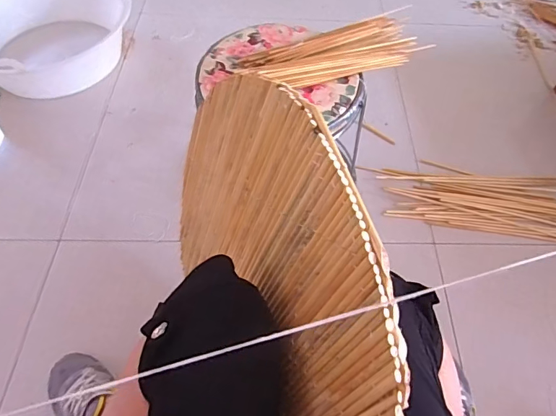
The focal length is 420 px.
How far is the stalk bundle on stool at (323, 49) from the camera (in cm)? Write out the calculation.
Edges: (236, 71), (397, 23)
Physical size parallel to the image plane ≈ 29.7 cm
Size in the image = sqrt((397 - 236)^2 + (71 - 23)^2) = 168 px
Distance from the camera = focal length * physical size / size in the image = 420 * 29.7 / 168 = 74.2 cm
